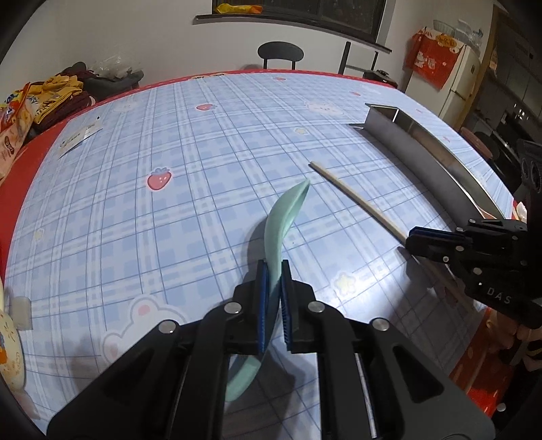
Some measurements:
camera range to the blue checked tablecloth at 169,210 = 15 centimetres
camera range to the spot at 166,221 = 14 centimetres
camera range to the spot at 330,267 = 14 centimetres
